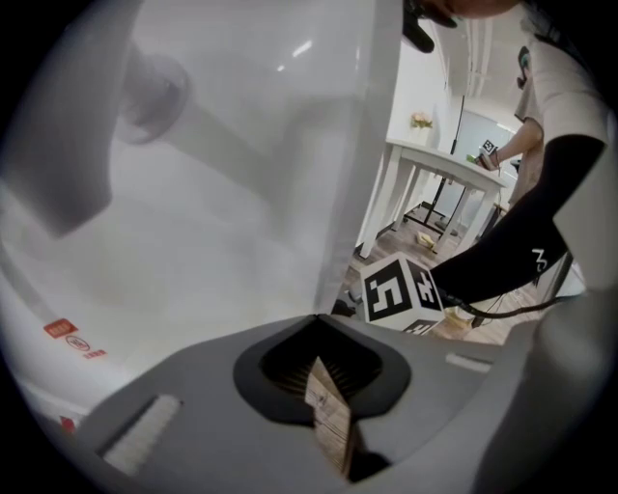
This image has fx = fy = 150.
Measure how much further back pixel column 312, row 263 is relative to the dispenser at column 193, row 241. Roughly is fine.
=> Around 4 centimetres, I think.
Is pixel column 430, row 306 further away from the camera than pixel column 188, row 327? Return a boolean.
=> True
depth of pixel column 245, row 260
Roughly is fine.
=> Looks like 7 centimetres.
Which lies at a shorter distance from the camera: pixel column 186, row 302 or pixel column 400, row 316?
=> Pixel column 186, row 302 is nearer the lens.
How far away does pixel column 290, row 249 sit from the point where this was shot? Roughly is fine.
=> I'd estimate 8 centimetres.
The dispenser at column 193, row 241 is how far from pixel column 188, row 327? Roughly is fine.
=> Around 6 centimetres.
